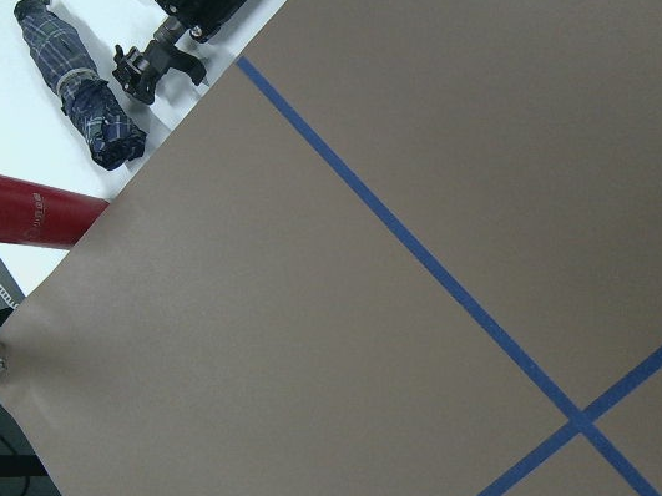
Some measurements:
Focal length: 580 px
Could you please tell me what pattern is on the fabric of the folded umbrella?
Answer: A plaid check pattern
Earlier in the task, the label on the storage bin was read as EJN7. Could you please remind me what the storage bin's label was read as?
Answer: EJN7
Distance of the red tube at [6, 212] relative to the surface at [574, 323] in mm? Leave out the unit.
Answer: 483
Compute the norm of the vector from the black tripod at [198, 6] to the folded umbrella at [80, 86]. (in mm) Leave out the unit.
Answer: 157
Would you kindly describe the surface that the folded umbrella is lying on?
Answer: It is lying on a plain white surface.
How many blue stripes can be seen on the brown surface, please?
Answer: There are two blue stripes.
Depth to the surface at [574, 323], please. (in mm) Leave out the unit.
Answer: 402
What depth would a depth sensor at the camera report for the black tripod at [198, 6] in mm? Leave out the unit.
Answer: 599
